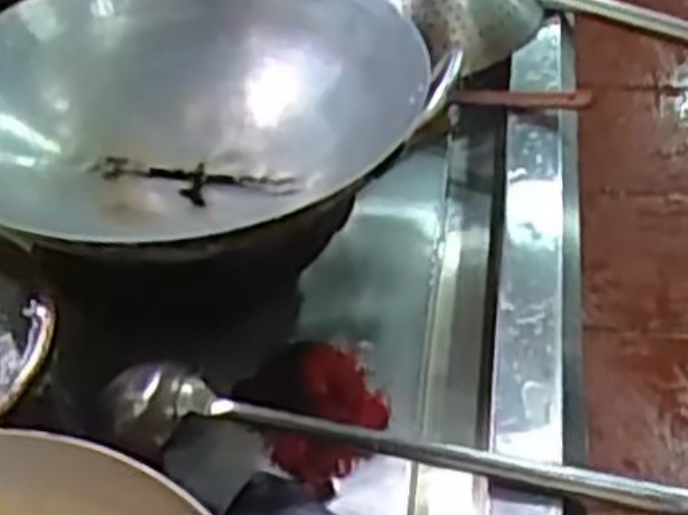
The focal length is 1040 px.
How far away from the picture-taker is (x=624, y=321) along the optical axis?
84.83 inches

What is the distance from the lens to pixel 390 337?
3.575 ft

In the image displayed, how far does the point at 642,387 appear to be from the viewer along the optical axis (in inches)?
78.30

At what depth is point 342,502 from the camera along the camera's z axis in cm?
89.2

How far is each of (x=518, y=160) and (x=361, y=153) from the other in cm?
20.9

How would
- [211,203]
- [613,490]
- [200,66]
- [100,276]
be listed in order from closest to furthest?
[613,490] < [100,276] < [211,203] < [200,66]

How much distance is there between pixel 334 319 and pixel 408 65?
10.65 inches

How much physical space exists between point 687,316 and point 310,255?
1331mm

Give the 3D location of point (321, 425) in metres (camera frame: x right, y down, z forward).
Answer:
(-0.018, 0.138, 0.854)

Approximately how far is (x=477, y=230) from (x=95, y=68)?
1.573 feet

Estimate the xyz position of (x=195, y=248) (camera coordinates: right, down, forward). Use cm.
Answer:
(-12.9, -0.8, 92.3)

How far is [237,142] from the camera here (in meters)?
1.196

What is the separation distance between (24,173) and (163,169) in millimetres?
181

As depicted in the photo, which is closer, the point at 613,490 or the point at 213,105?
the point at 613,490

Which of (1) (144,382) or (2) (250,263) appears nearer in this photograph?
(1) (144,382)

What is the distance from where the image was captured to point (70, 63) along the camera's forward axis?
1207mm

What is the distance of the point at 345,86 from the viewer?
111.6 cm

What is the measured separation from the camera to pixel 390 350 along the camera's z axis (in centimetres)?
108.8

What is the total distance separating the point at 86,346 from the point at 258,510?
298 millimetres

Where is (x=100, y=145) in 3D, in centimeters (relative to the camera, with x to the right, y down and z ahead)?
(-27.3, -12.6, 119.5)

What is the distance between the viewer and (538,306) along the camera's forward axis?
99.5cm

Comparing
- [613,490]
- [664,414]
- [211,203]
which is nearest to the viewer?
[613,490]

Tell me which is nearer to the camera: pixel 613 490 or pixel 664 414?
pixel 613 490
